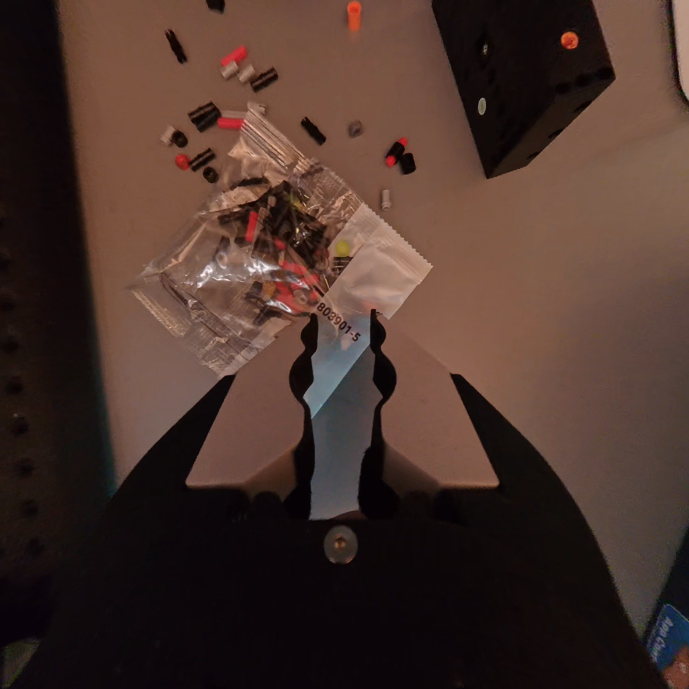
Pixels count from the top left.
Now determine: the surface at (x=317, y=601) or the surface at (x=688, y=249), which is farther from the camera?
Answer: The surface at (x=688, y=249) is farther.
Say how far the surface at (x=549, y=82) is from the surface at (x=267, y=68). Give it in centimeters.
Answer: Best guess: 14.8cm.
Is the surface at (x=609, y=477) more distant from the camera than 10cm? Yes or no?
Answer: yes
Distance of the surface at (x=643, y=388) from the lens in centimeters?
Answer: About 16.8cm from the camera.
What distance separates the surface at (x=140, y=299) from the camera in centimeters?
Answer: Estimated at 16.9cm.
